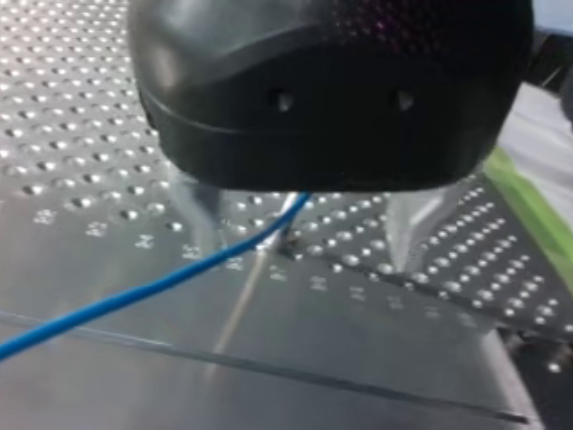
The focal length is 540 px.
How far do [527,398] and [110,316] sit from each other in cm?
17.5

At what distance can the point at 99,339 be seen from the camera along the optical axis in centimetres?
17.9

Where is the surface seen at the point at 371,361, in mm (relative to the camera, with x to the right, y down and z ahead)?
(34, 59, 220)

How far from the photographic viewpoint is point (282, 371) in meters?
0.198

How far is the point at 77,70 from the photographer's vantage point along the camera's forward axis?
0.332m

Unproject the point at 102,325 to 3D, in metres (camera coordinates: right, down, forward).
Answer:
(-0.063, 0.038, 0.184)

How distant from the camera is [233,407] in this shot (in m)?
0.177

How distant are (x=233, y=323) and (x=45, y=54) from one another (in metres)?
0.224

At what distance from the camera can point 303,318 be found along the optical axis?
0.739 feet

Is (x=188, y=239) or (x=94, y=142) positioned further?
(x=94, y=142)

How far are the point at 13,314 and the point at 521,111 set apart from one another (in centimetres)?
69.6

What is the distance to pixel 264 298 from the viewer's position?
0.741ft

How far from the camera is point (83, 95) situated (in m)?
0.310

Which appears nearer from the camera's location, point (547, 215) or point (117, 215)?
point (117, 215)

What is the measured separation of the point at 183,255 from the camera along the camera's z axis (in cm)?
22.9

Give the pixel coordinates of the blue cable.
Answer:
(90,314)

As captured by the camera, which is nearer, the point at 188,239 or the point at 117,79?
the point at 188,239
